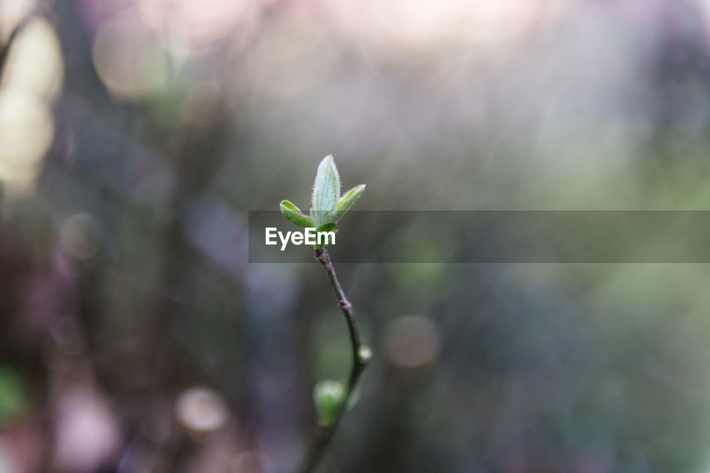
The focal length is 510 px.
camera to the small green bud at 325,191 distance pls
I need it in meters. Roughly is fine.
0.11 m

